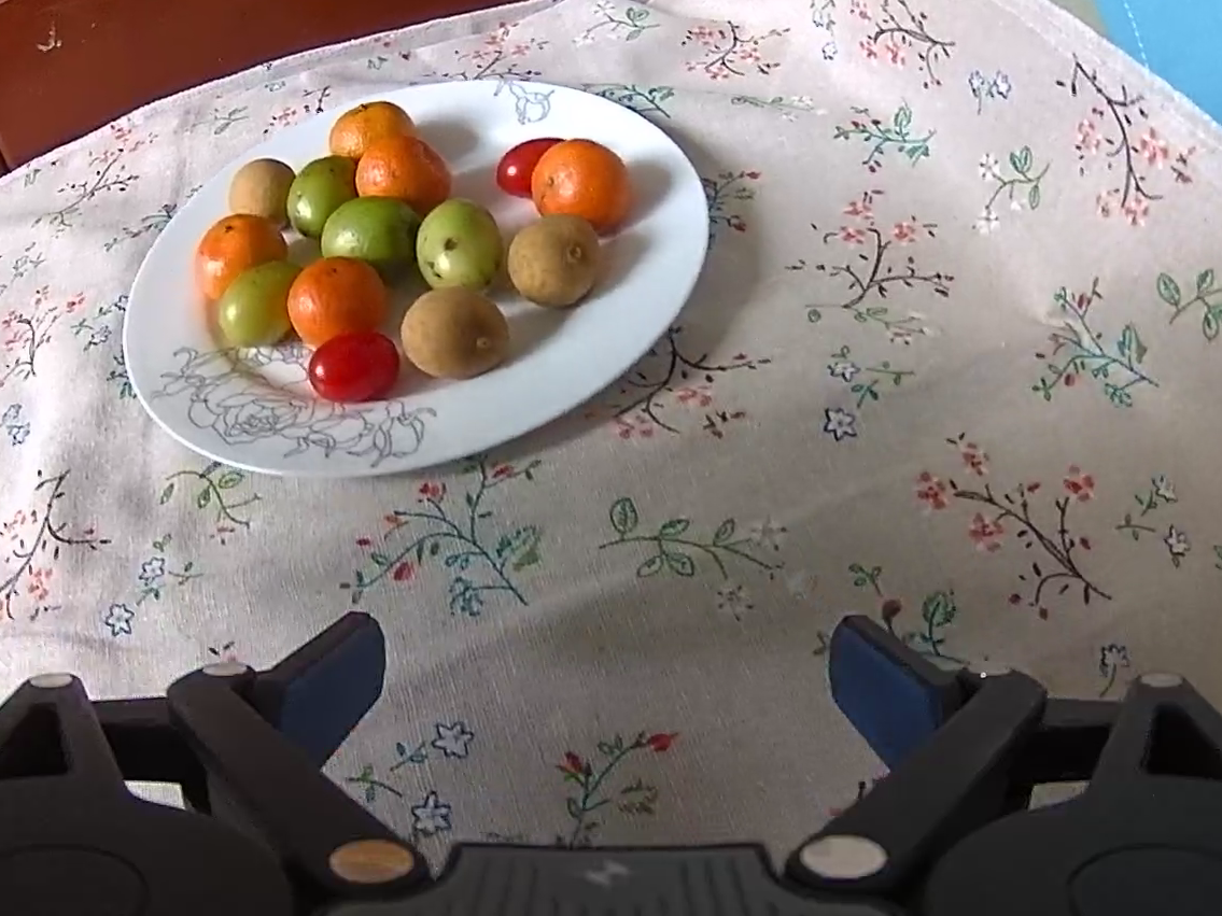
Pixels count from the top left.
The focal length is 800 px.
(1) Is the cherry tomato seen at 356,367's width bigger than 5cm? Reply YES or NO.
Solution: NO
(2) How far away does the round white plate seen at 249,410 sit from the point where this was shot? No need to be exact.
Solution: about 22cm
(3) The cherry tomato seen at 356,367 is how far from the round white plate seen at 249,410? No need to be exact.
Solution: about 4cm
